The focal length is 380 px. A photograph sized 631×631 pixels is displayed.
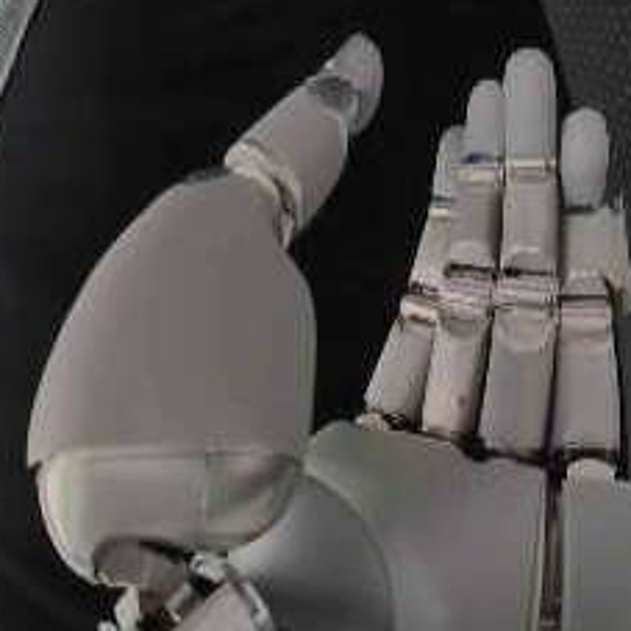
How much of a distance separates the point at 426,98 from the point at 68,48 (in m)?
1.29

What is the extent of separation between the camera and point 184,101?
2.668 feet

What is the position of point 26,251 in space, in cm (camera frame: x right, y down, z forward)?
(-88.5, -10.8, 97.5)

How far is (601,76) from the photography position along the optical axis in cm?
20.0

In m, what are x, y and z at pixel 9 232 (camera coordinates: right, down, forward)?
(-1.024, -0.163, 1.032)

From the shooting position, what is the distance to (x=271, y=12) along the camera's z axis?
76.5cm

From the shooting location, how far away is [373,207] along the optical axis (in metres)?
0.64

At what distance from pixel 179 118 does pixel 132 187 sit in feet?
0.58

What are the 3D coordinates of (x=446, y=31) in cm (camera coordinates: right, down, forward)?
(25.6, -43.7, 62.2)

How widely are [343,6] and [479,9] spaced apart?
0.971 ft

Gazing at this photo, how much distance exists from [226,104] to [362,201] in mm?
371

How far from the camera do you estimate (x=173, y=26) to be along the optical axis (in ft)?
2.88

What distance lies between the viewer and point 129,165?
851 mm

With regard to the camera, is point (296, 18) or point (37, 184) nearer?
point (296, 18)

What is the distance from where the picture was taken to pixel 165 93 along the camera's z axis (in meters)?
0.84

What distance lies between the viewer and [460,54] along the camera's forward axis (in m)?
0.61

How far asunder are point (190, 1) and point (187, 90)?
27.1 centimetres

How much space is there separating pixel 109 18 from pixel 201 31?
48.9cm

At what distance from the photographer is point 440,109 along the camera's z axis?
0.62 metres
